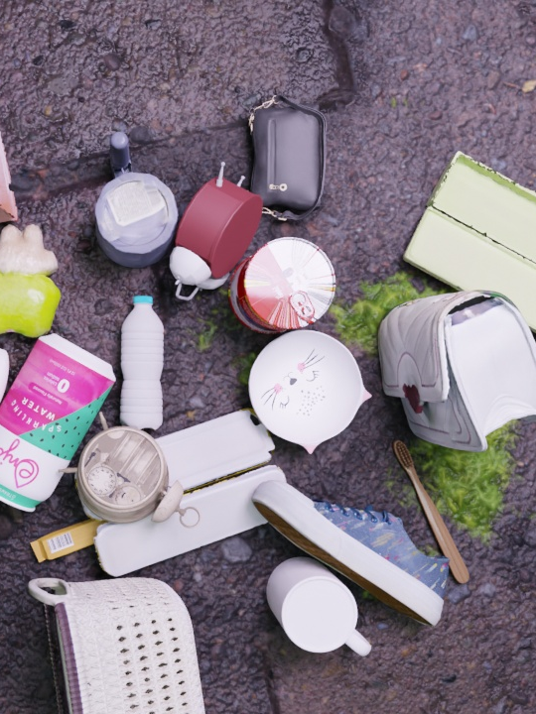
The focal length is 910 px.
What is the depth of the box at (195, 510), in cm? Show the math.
Edges: (93, 541), (284, 473)
Real size ≈ 20.7 cm
Apparent size = √((284 − 93)² + (541 − 473)²) = 203 px
Distance from the camera = focal length × real size ÷ apparent size = 910 × 20.7 ÷ 203 = 92.8 cm
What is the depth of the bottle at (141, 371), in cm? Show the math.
Edges: (142, 295), (141, 429)
Real size ≈ 13.8 cm
Apparent size = √((142 − 141)² + (429 − 295)²) = 134 px
Distance from the camera = focal length × real size ÷ apparent size = 910 × 13.8 ÷ 134 = 93.7 cm
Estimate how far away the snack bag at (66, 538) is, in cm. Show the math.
Edges: (31, 547), (101, 523)
Real size ≈ 7.8 cm
Apparent size = √((101 − 31)² + (547 − 523)²) = 74 px
Distance from the camera = focal length × real size ÷ apparent size = 910 × 7.8 ÷ 74 = 95.9 cm
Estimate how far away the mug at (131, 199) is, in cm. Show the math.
Edges: (128, 137), (103, 251)
Real size ≈ 11.6 cm
Apparent size = √((128 − 103)² + (251 − 137)²) = 117 px
Distance from the camera = focal length × real size ÷ apparent size = 910 × 11.6 ÷ 117 = 90.2 cm
